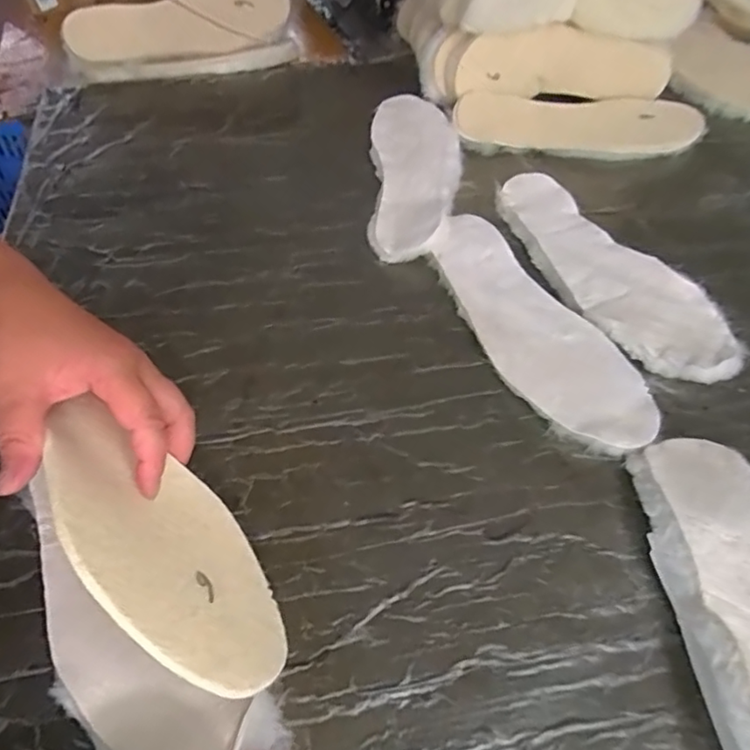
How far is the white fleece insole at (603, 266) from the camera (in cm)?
52.2
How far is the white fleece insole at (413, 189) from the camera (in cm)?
60.6
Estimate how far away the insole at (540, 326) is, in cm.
48.5
